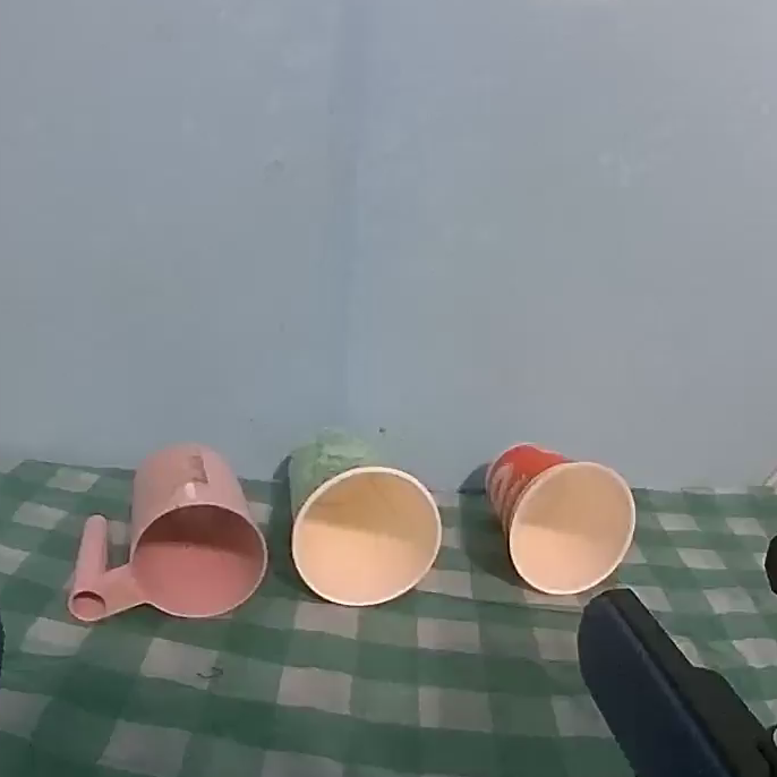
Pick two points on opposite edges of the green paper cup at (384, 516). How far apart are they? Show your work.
Physical size ≈ 8.5 cm
Edge pixels: (293, 520), (438, 514)
Size in pixels = √((438 − 293)² + (520 − 514)²) = 145 px
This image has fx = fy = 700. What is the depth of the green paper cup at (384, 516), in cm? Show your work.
Depth = focal length × physical size / size in pixels = 700 × 8.5 / 145 = 41.0 cm
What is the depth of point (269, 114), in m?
0.467
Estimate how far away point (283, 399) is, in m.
0.535
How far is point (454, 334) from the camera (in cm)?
51.5
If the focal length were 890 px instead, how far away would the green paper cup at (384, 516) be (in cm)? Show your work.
Depth = focal length × physical size / size in pixels = 890 × 8.5 / 145 = 52.2 cm
